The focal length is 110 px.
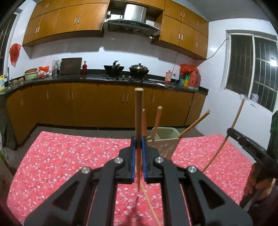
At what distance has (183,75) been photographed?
1.95 meters

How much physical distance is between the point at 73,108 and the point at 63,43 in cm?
126.1

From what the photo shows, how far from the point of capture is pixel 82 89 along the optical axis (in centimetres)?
119.9

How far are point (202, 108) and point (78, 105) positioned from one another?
217.0 cm

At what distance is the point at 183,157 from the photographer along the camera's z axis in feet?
1.37

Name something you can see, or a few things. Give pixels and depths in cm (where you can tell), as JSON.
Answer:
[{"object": "wooden chopstick", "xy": [139, 112], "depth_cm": 9.2}, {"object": "red floral tablecloth", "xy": [60, 156], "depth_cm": 29.9}, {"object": "dark counter", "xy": [87, 78], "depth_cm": 121.7}, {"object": "barred window", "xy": [252, 69]}, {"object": "pale perforated utensil holder", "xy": [163, 146], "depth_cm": 30.8}, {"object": "slanted chopstick", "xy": [232, 125]}]

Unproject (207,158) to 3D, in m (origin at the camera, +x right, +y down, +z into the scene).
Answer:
(0.344, 0.225, 0.414)

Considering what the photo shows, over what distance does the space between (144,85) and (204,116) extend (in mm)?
1212

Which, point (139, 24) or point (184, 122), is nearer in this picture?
point (139, 24)

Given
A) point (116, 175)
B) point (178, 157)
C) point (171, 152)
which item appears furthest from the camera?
point (178, 157)

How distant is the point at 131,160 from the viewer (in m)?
0.08

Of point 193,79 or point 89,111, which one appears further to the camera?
point 193,79

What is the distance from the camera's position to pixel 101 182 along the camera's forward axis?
0.06m

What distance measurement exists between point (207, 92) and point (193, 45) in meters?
0.94

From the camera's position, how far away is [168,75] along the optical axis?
189.6cm

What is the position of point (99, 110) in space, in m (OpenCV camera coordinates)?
(-0.536, -0.040, 1.387)

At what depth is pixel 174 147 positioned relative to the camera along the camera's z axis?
1.078 ft

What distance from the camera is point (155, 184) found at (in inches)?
11.26
